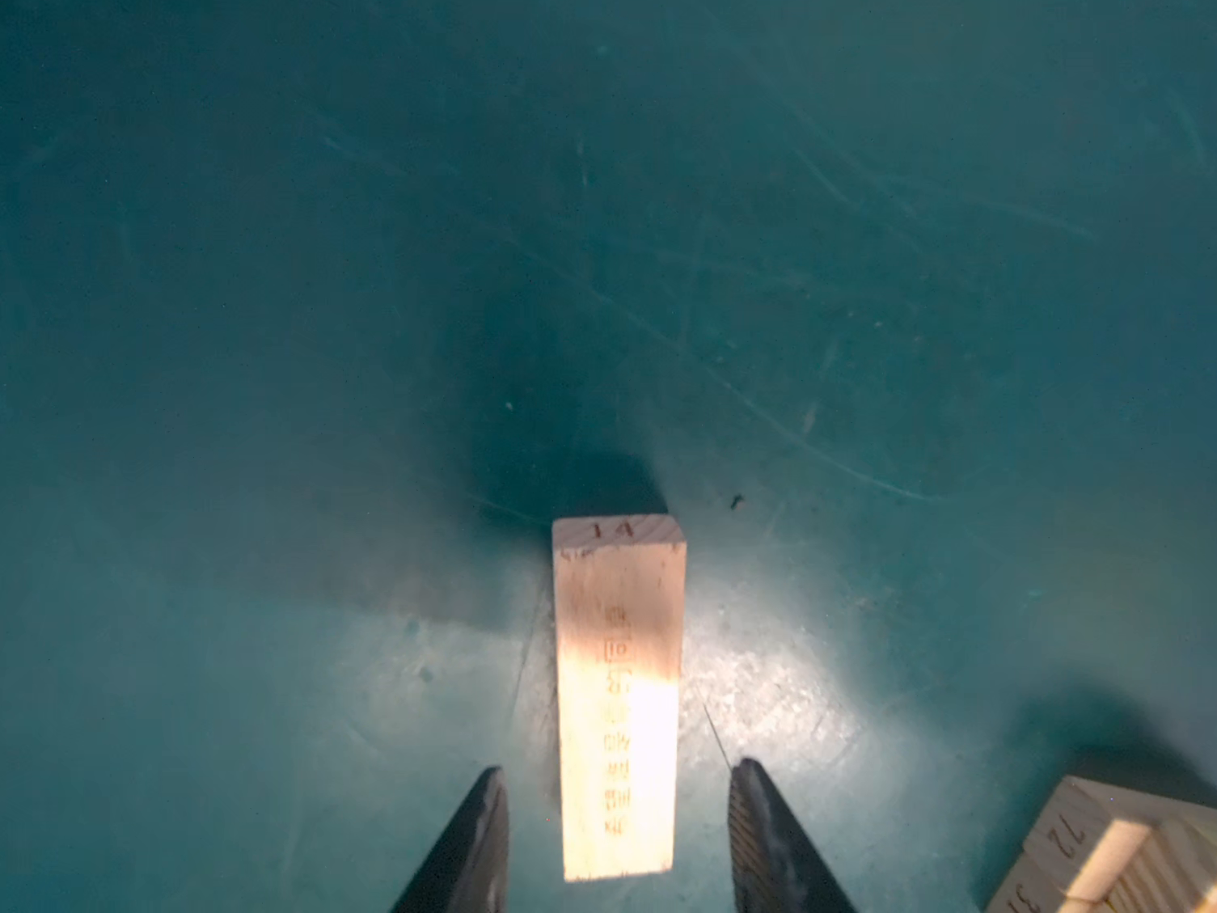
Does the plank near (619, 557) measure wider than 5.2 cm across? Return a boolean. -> false
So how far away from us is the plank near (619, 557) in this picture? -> Depth: 101 mm.
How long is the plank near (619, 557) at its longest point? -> Approximately 77 mm.
